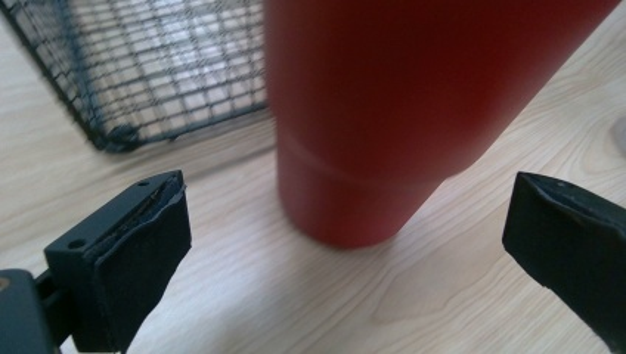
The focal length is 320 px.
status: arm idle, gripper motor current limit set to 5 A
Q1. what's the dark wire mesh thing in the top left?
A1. a wire mesh basket

Q2. nearer the camera? the spot at pixel <31, 247> or the cup at pixel <399, 117>
A2. cup at pixel <399, 117>

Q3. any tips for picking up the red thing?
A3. Center the jaws around its narrower lower part and close gently, keeping it upright in case there's something inside.

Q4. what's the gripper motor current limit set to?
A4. 5 A

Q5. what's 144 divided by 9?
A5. 144 divided by 9 is 16.

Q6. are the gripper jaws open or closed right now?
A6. The gripper is open, with its two jaws well apart.

